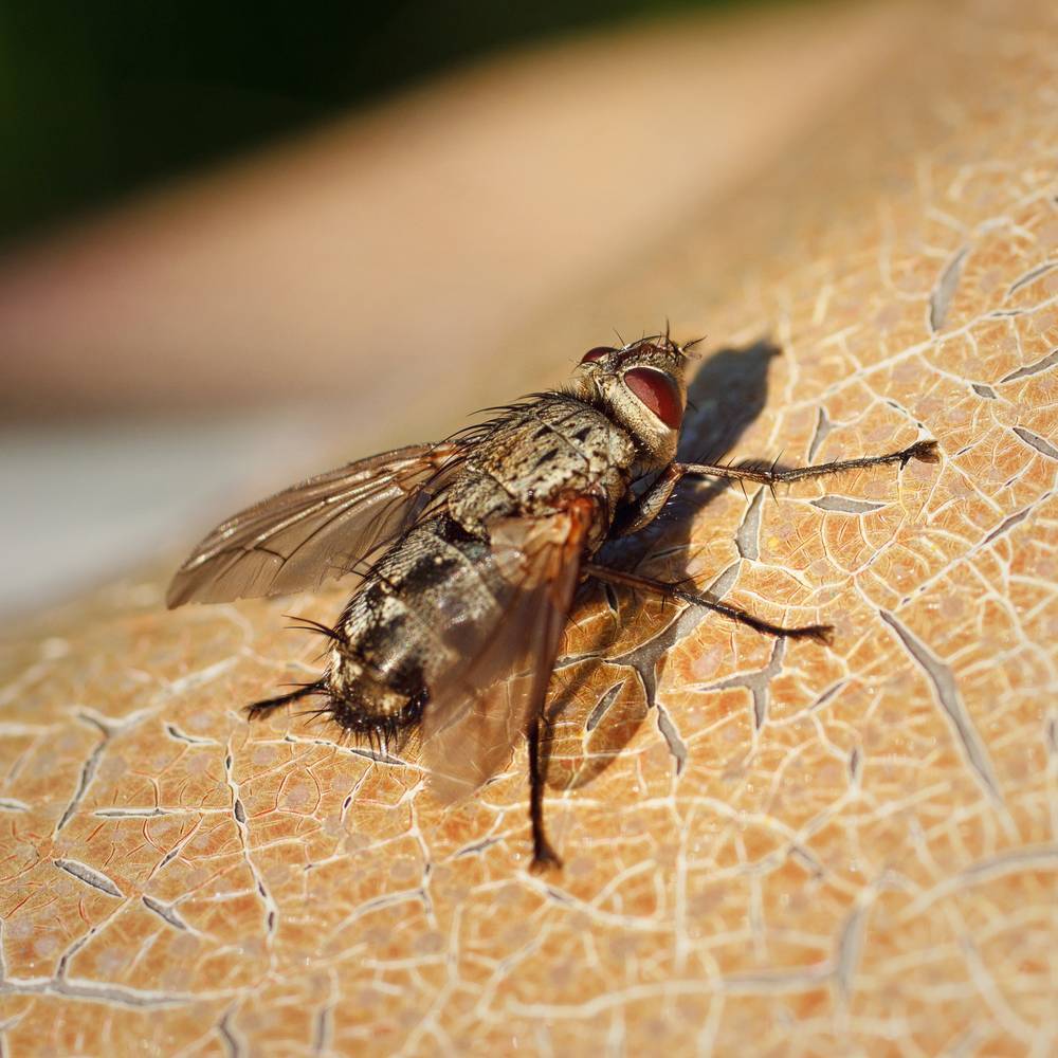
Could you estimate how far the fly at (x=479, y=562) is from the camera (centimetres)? 3.2 centimetres
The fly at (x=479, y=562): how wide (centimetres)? 0.9 centimetres
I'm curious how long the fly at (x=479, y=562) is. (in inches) 0.6 inches
